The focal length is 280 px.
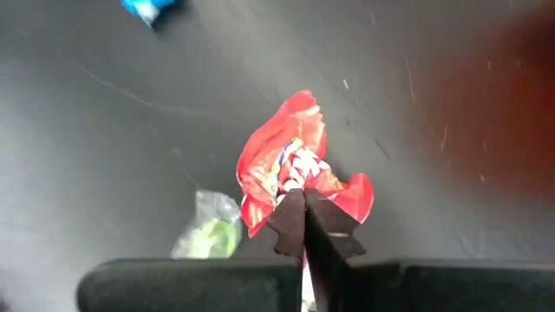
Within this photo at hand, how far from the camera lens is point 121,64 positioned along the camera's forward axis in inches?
6.50

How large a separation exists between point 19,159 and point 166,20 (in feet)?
0.39

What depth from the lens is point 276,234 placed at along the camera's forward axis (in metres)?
0.07

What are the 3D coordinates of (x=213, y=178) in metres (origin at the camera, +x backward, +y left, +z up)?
(-0.158, 0.035, -0.014)

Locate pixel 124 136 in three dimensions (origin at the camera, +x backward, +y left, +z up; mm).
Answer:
(-163, 88, 10)

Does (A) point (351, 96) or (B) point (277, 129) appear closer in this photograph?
(B) point (277, 129)

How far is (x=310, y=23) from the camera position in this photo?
0.16 metres

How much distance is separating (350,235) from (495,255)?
12.7 centimetres

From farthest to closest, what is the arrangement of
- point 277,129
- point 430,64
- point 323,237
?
point 430,64 > point 277,129 > point 323,237

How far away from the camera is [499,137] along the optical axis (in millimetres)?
149

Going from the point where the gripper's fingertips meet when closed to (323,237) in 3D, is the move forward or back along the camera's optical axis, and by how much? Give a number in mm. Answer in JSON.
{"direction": "back", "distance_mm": 35}

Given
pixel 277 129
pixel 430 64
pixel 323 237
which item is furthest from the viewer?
pixel 430 64

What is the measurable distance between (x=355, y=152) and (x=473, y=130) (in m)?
0.06

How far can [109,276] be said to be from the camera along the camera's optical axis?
0.111 ft

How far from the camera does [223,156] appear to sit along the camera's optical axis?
0.16 m

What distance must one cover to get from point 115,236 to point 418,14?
21.1cm

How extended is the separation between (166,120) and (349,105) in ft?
0.34

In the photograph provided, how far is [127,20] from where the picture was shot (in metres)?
0.17

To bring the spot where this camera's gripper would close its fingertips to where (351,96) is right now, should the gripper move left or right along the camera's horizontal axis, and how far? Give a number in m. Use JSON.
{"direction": "right", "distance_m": 0.031}

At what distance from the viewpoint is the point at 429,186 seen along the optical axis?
150mm

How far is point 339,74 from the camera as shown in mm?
156

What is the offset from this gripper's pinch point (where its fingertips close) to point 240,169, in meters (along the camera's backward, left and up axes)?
(-0.020, 0.027, 0.012)

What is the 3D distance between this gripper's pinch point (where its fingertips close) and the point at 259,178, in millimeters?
24

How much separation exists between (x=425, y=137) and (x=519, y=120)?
0.162 feet

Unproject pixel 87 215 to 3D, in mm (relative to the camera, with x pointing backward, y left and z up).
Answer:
(-162, 109, -35)

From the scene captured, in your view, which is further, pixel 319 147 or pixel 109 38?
pixel 109 38

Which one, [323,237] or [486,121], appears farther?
[486,121]
